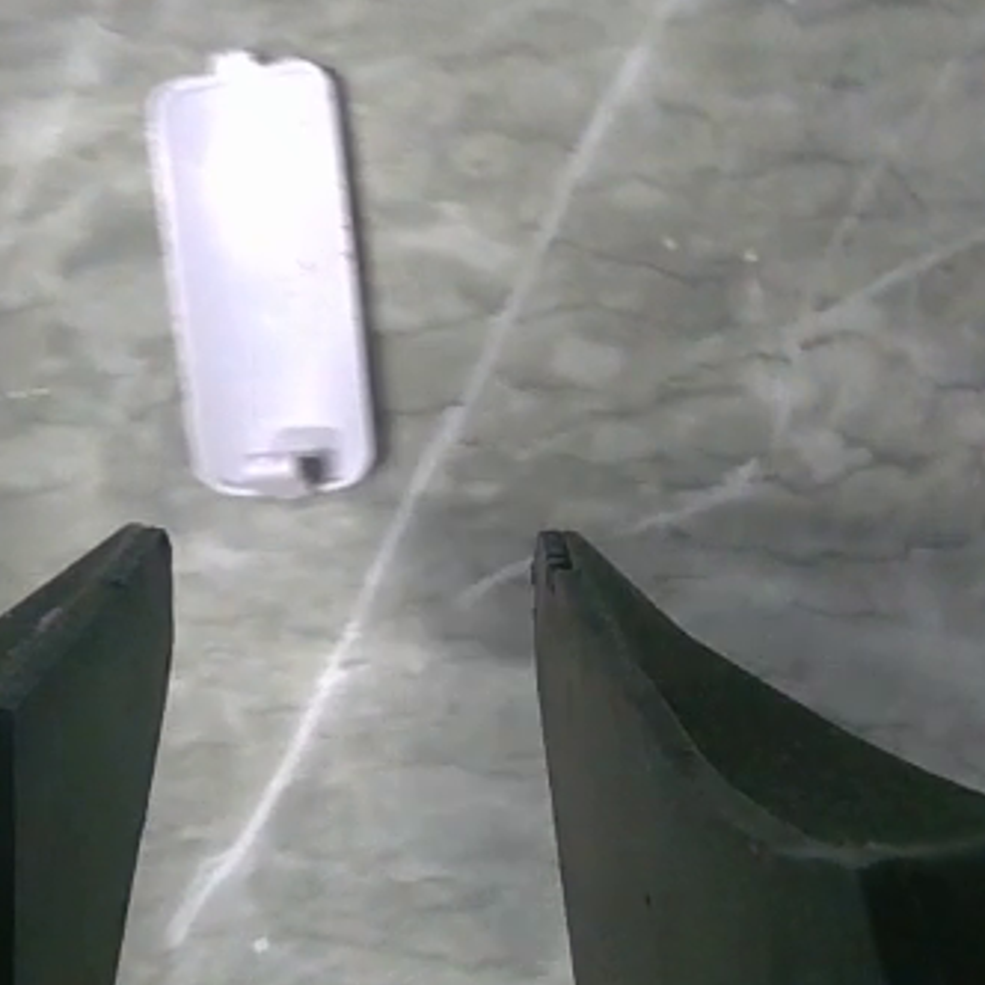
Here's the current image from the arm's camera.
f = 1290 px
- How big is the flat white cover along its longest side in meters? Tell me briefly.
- 0.065 metres end to end.
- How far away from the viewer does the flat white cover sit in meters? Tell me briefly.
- Roughly 0.186 metres from the viewpoint.
